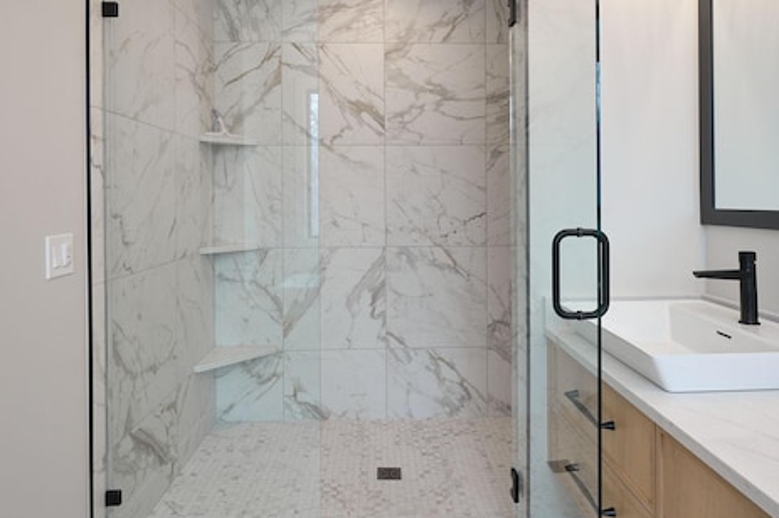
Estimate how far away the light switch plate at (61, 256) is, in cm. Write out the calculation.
Endpoints: (58, 234), (59, 277)
Real size ≈ 12.8 cm
Apparent size = √((59 - 58)² + (277 - 234)²) = 43 px
Focal length ≈ 540 px
Distance = focal length · real size / apparent size = 540 · 12.8 / 43 = 160.7 cm
